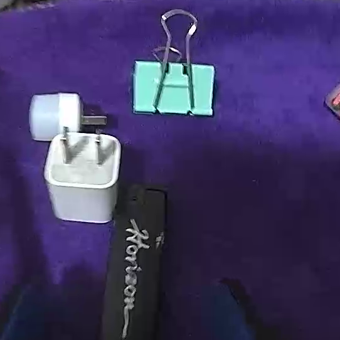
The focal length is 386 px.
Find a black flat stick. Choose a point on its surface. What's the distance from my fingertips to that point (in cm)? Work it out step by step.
Where the fingertips would meet: pixel (125, 288), depth ≈ 13.1 cm
Black flat stick: pixel (133, 279), depth ≈ 13.9 cm
Ahead = object depth - fingertip depth = 13.9 - 13.1 = 0.8 cm
Right of the fingertips ≈ 0.3 cm
Down from the fingertips ≈ -0.1 cm
Distance = √(ahead² + right² + down²) = √(0.8² + 0.3² + (-0.1)²) = 0.9 cm
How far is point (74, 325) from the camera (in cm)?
13.9
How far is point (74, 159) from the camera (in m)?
0.148
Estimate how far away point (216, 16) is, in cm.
21.9
